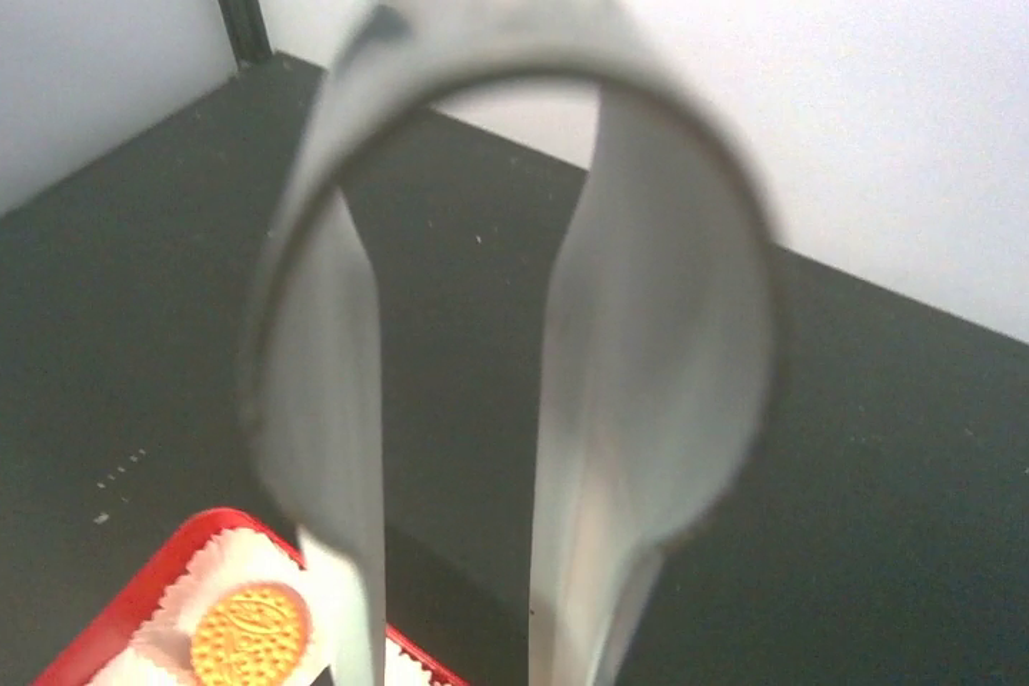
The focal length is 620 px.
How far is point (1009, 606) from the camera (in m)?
0.287
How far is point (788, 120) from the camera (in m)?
0.395
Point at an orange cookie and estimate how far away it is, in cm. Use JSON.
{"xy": [255, 629], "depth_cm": 27.4}
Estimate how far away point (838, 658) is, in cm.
27.5
